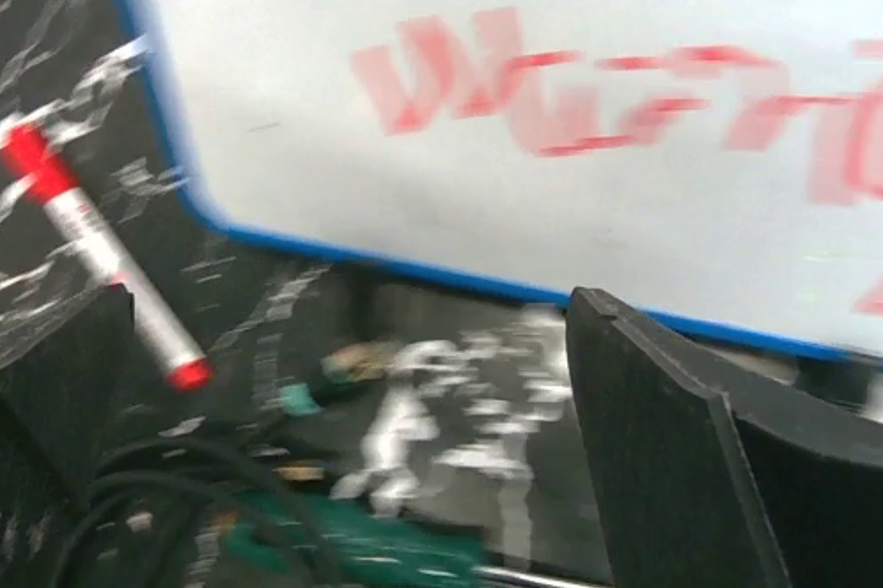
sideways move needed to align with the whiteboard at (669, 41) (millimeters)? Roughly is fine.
right by 75 millimetres
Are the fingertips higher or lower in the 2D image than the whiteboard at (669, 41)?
lower
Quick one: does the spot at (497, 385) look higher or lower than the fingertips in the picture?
lower
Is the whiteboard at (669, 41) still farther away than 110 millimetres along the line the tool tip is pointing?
no
